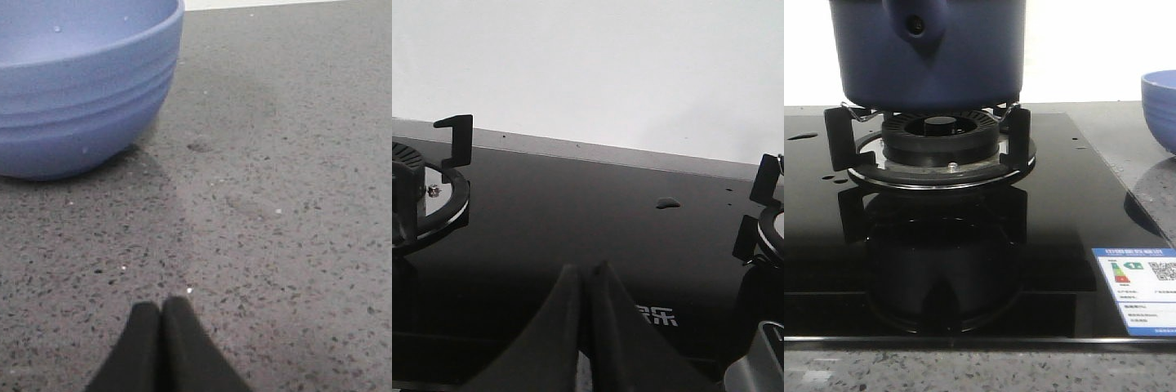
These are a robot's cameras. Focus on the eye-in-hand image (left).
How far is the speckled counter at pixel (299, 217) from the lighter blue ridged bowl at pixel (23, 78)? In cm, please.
approx. 13 centimeters

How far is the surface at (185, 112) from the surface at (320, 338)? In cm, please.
approx. 19 centimeters

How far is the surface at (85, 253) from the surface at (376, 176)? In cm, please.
approx. 14 centimeters

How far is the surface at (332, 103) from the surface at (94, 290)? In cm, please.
approx. 20 centimeters

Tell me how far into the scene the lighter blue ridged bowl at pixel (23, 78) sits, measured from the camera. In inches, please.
approx. 8 inches

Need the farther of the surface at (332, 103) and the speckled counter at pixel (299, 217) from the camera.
the surface at (332, 103)

